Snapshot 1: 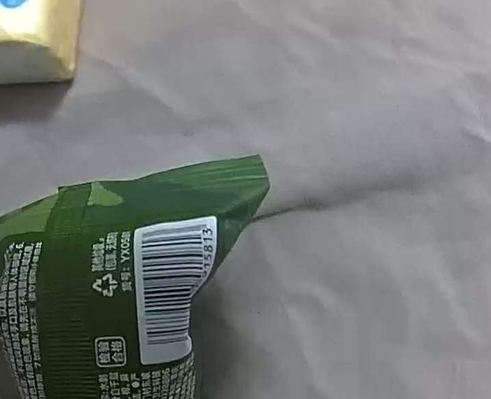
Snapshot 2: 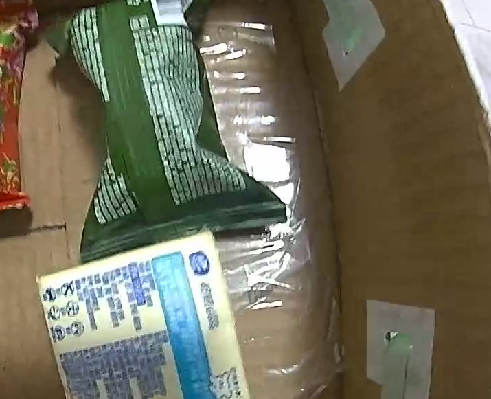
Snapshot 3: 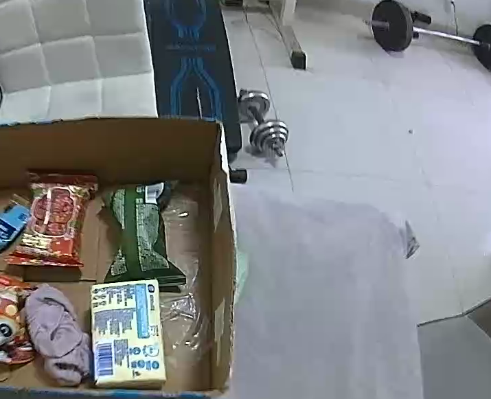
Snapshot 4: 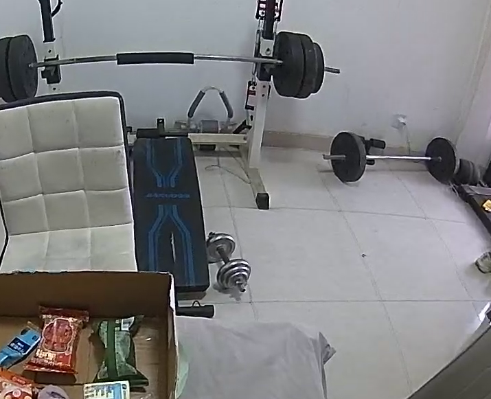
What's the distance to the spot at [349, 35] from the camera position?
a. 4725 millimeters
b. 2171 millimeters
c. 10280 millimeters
b
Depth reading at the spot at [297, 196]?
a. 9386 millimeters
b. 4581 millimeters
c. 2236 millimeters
c
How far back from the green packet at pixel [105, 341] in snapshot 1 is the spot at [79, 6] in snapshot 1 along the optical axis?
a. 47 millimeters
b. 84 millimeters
a
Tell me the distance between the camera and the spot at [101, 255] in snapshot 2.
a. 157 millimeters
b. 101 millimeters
a
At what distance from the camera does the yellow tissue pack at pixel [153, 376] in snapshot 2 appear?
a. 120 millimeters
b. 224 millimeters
a
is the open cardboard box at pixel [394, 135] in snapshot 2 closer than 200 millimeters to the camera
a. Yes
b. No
a
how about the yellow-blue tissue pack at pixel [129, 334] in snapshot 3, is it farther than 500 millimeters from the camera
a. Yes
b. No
b
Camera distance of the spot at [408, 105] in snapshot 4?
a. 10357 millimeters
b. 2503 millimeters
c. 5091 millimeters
b
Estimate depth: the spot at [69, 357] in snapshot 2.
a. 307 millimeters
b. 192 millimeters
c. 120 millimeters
c
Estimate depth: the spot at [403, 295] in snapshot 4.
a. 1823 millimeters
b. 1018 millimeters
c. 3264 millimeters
a
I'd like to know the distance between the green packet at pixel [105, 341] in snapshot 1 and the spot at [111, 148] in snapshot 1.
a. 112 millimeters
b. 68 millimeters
b
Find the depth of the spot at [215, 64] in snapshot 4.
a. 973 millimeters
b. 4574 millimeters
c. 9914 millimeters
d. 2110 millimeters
d
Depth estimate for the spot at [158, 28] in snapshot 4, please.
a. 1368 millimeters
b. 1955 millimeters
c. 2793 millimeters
b
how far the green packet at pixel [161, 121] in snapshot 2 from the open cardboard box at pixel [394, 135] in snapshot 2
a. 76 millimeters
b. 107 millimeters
a
